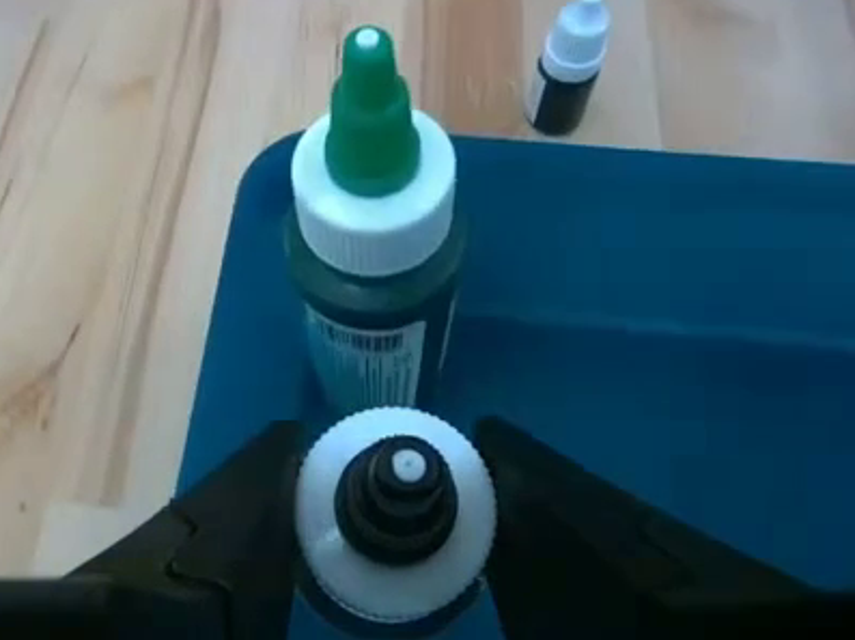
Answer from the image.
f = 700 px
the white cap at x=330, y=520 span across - 0.025 m
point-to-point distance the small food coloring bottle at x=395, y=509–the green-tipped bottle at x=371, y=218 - 0.046 m
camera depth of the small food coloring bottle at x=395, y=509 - 0.083 m
